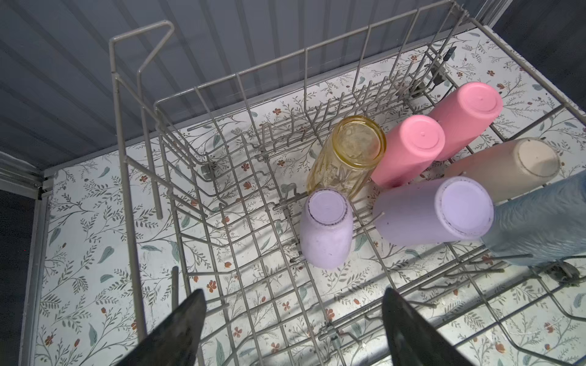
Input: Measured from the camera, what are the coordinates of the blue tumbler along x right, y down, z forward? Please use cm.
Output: (29.2, 6.1, 24.8)
